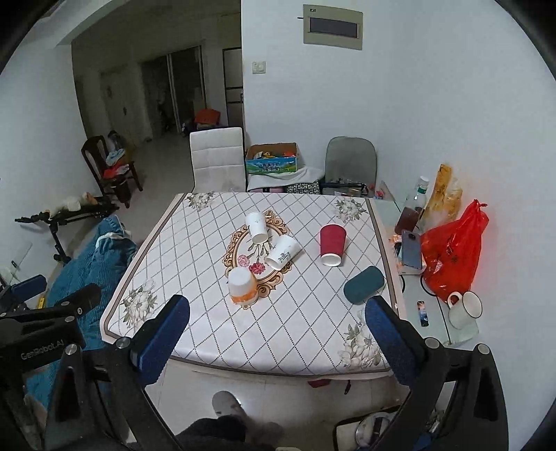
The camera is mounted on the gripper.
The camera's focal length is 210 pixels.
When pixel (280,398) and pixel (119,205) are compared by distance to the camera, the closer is pixel (280,398).
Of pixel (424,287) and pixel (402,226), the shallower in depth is pixel (424,287).
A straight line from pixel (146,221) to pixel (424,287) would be 8.3ft long.
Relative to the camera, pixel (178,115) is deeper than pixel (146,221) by 4.0ft.
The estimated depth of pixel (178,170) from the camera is 9.4ft.
